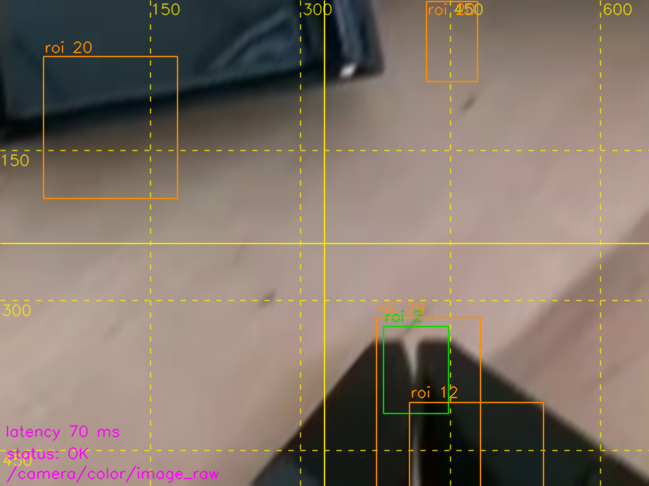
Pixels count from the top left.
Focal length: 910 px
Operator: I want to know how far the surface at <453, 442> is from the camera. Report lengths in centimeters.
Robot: 8.5
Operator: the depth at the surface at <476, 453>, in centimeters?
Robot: 7.7
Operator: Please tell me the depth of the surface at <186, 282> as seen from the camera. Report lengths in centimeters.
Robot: 13.1
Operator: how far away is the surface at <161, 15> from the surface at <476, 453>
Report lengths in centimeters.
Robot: 8.7
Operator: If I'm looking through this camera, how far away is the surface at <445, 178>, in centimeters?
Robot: 13.4
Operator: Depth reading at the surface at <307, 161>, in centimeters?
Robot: 13.5
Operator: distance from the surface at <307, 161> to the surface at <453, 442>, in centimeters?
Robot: 6.1
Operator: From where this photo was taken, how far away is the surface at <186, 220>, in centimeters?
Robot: 13.3
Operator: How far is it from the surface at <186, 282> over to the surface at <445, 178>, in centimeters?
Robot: 4.1
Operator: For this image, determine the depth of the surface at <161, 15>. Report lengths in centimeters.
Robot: 13.7
